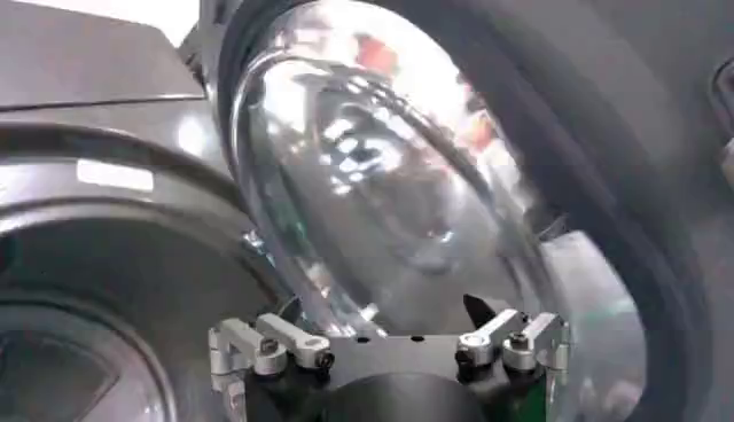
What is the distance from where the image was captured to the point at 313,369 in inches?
5.21

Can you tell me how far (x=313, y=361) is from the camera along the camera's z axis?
0.431ft
